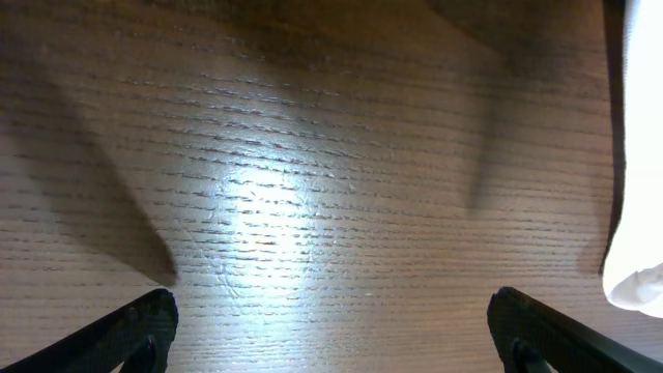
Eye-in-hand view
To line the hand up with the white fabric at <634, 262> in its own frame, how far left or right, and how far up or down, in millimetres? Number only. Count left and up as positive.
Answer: -135, -24
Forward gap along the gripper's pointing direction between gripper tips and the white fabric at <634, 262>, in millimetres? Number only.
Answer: 49
